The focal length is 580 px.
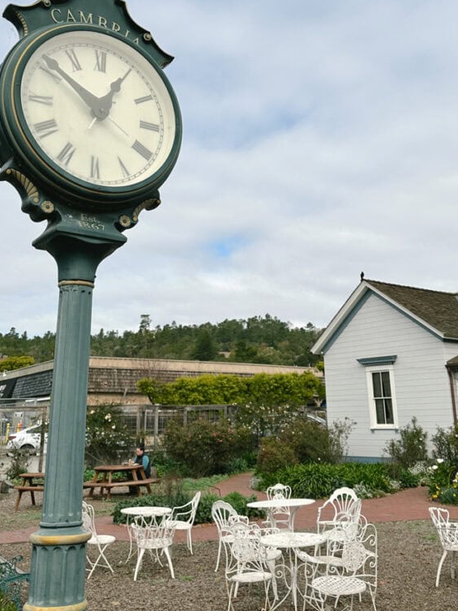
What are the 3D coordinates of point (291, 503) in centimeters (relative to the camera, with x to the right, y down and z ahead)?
(81, 255, 750)

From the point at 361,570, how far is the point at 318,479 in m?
5.63

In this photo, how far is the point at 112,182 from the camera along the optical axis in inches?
133

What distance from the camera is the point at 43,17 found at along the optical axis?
3.36 meters

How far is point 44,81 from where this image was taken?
3.24 m

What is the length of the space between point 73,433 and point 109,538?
528 centimetres

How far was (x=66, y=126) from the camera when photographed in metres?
3.30

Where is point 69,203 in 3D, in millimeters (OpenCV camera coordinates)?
(-909, -581, 3317)

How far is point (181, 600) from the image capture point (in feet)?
21.0

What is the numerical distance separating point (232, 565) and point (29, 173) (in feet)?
20.5

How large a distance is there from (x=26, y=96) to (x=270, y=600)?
5539 millimetres

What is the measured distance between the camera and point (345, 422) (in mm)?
18821

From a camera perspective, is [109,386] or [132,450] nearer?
[132,450]

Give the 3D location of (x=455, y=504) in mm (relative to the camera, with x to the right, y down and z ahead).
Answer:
(4608, 4035, 11700)

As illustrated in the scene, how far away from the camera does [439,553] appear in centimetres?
809

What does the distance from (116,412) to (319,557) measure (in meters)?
13.5

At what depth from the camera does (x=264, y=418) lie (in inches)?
794

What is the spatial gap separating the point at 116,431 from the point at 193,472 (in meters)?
2.74

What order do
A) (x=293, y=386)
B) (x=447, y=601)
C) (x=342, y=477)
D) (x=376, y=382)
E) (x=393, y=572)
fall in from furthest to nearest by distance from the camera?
(x=293, y=386) → (x=376, y=382) → (x=342, y=477) → (x=393, y=572) → (x=447, y=601)

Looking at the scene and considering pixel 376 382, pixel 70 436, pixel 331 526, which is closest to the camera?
pixel 70 436

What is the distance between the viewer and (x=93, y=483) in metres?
14.2

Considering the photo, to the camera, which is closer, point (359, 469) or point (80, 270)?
point (80, 270)
